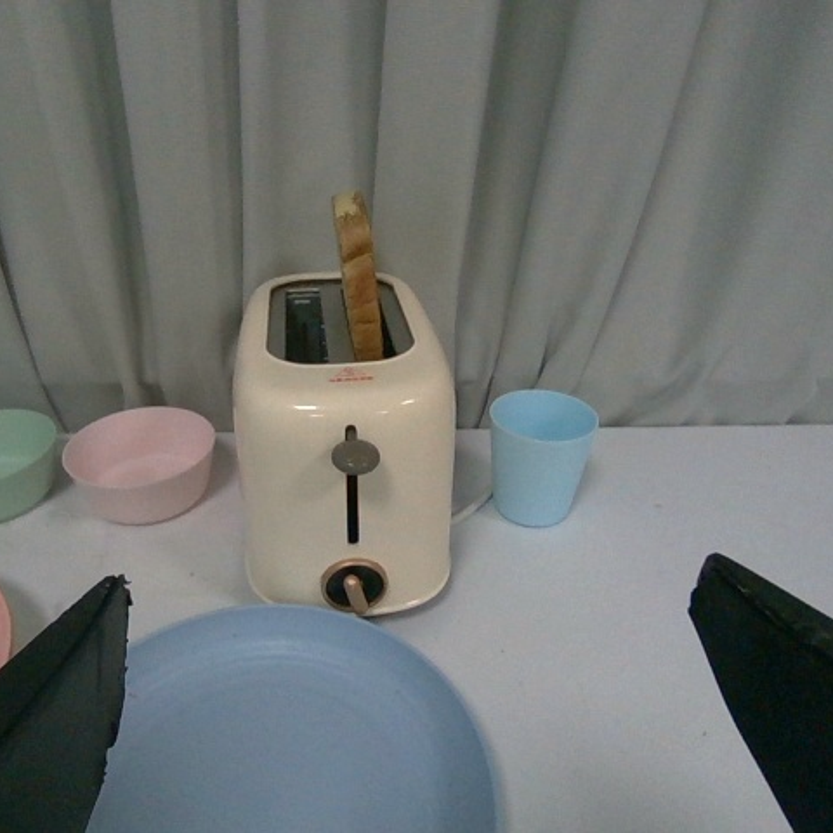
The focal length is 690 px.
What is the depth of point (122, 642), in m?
0.10
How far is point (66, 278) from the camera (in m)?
0.55
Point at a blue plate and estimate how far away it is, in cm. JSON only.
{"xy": [285, 719], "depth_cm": 37.0}
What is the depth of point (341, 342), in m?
0.43
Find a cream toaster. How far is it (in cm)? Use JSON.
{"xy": [344, 438], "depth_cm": 36.4}
